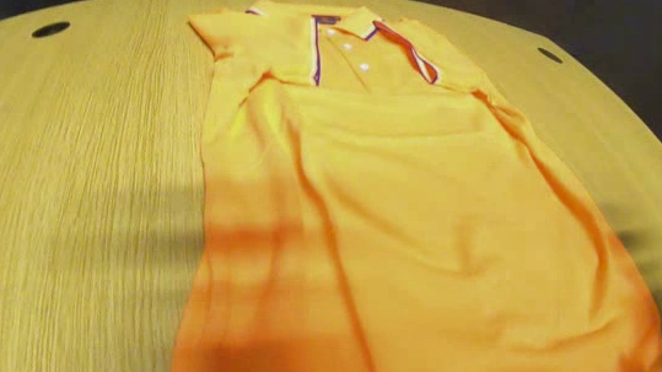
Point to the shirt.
x=392, y=273
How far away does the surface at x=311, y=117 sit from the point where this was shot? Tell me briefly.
It's roughly 12.7 inches from the lens.
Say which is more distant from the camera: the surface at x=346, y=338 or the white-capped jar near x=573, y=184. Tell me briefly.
I can't answer that: there isn't a white-capped jar in the photo.
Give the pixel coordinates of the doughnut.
No doughnut in view, so I can't say.
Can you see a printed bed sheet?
no
